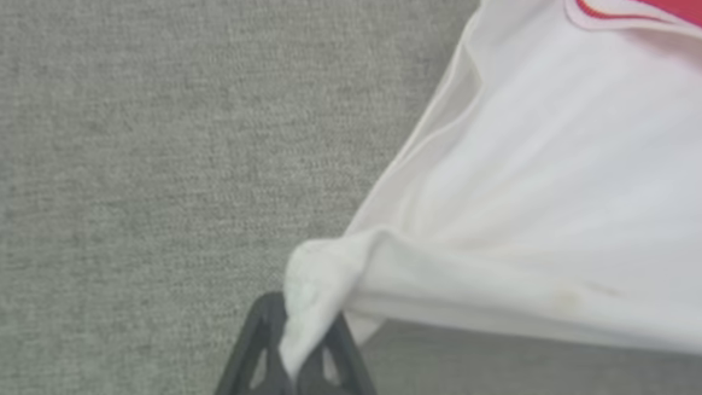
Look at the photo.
[request] At what distance from the camera does the white sleeve at x=636, y=190 appear?
[reply] 151 millimetres
[request] What's nearer the camera in this picture, the spot at x=159, y=102 or the spot at x=176, y=267?
[reply] the spot at x=176, y=267
[request] Compare the depth of the spot at x=170, y=62 and the spot at x=502, y=338. Which is farther?
[reply] the spot at x=170, y=62
